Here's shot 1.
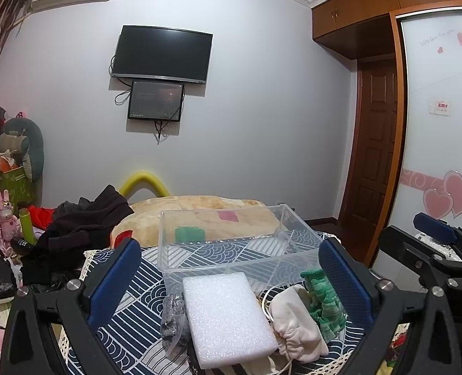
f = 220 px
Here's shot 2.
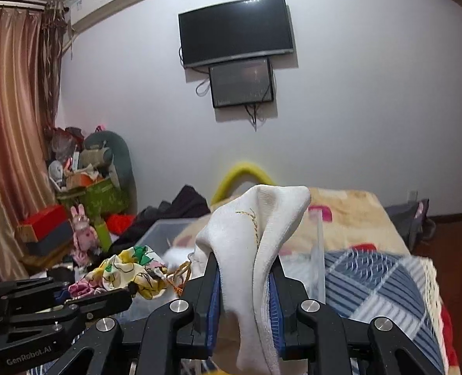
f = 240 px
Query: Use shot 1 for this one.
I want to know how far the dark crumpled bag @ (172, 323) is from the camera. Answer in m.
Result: Roughly 0.194 m
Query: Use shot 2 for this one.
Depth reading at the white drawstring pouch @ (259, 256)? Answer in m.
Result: Roughly 0.103 m
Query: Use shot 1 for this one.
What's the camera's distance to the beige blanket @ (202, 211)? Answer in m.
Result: Roughly 0.399 m
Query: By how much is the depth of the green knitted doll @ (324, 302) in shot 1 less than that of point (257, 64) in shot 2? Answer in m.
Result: 1.141 m
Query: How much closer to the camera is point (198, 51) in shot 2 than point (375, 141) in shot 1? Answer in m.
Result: 0.431 m
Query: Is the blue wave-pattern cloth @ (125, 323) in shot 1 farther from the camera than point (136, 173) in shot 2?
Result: Nope
